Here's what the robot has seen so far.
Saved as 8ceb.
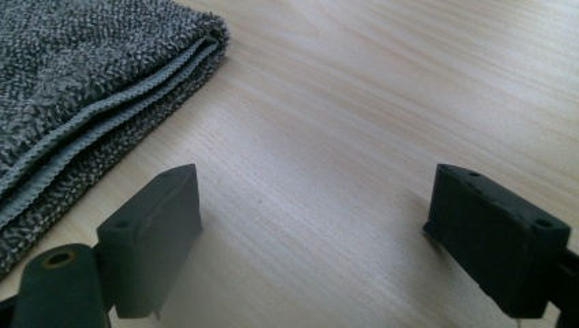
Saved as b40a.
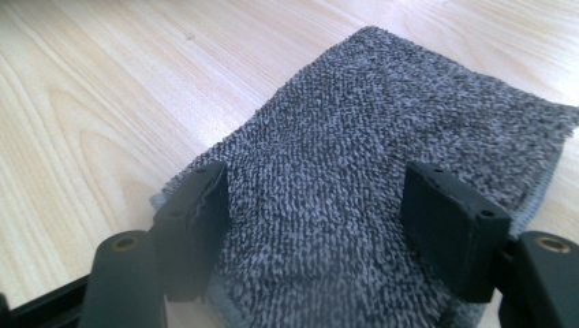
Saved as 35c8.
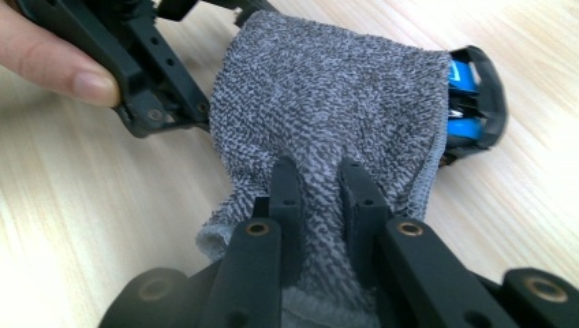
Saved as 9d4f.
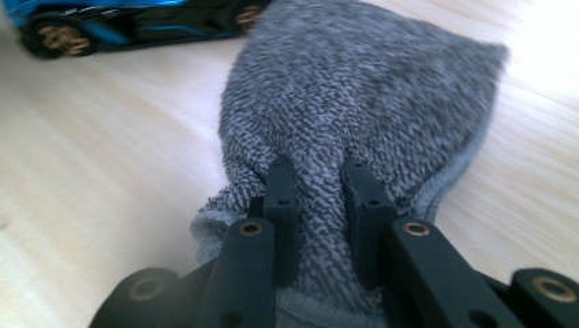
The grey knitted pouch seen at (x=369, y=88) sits 11 centimetres from the camera.
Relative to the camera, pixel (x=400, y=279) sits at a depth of 6 centimetres.
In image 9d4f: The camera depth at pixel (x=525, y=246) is 12 centimetres.
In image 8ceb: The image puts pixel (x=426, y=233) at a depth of 10 centimetres.
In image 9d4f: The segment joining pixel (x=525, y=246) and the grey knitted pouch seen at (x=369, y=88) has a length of 9 centimetres.
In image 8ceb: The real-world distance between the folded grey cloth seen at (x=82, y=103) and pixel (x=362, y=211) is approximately 10 centimetres.
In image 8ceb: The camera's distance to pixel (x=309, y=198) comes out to 11 centimetres.
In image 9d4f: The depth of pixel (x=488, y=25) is 16 centimetres.
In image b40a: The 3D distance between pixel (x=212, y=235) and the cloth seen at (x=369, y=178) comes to 6 centimetres.
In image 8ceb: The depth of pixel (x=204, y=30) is 12 centimetres.
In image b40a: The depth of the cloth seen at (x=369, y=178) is 10 centimetres.
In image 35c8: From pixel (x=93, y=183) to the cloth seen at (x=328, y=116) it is 14 centimetres.
